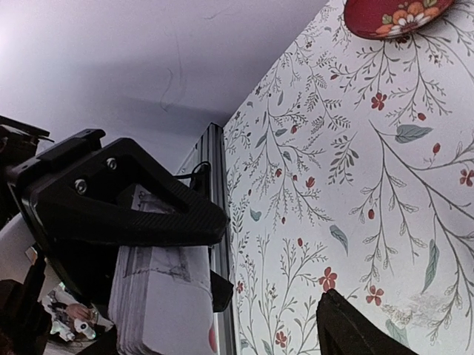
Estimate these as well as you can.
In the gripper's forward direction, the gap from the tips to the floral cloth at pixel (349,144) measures fifteen centimetres.
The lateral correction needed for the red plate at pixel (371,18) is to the right.
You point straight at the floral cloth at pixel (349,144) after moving ten centimetres right and two centimetres up.
